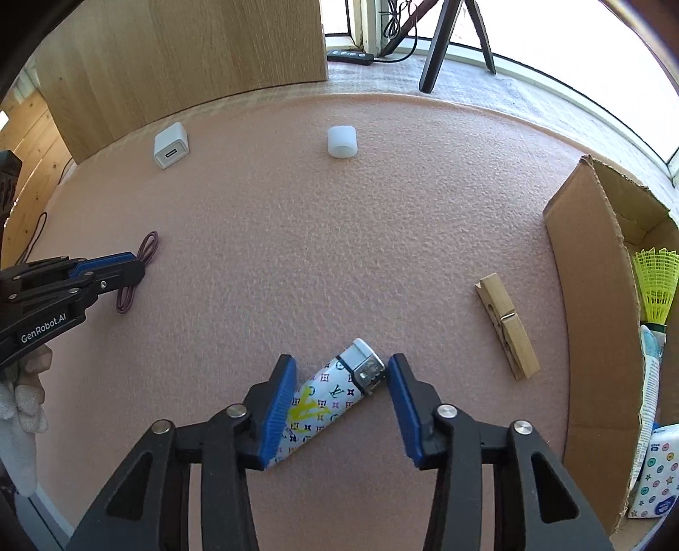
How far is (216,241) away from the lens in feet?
0.525

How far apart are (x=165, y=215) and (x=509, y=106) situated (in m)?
0.390

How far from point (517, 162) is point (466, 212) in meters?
0.093

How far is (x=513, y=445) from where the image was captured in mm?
56

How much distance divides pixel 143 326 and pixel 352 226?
158mm

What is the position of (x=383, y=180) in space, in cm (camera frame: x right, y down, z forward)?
(2.9, -7.7, 16.5)

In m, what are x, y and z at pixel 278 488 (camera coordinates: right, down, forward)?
(-0.033, 0.103, 0.107)

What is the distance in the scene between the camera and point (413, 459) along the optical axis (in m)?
0.067

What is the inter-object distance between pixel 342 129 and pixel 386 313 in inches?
5.62

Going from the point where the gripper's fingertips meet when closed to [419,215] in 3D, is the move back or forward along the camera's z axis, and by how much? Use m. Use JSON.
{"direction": "forward", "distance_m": 0.024}

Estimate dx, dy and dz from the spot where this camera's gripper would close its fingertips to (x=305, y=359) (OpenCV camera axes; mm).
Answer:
(-19, -3, 1)

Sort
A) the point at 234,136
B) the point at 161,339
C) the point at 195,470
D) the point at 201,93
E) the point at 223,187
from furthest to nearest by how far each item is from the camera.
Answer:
1. the point at 201,93
2. the point at 234,136
3. the point at 223,187
4. the point at 161,339
5. the point at 195,470

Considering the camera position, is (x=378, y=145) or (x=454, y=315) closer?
(x=454, y=315)

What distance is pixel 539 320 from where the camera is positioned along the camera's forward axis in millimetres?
125

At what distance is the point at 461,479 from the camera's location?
48 millimetres

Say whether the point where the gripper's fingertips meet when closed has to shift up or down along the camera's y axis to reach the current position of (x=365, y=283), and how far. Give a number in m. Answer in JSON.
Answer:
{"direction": "up", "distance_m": 0.042}

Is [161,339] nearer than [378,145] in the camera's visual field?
Yes

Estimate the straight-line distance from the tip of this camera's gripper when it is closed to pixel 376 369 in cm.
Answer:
2.2

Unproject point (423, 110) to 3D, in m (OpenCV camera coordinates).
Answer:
(0.078, -0.174, 0.194)

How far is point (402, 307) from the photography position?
135mm

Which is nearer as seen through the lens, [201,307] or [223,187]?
[201,307]

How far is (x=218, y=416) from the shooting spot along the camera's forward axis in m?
0.072

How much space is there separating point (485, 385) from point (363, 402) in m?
0.066

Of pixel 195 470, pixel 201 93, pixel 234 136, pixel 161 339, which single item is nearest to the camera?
pixel 195 470

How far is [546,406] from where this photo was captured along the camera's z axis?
10.7cm

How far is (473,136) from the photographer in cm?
17.9

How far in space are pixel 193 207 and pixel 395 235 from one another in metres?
0.153
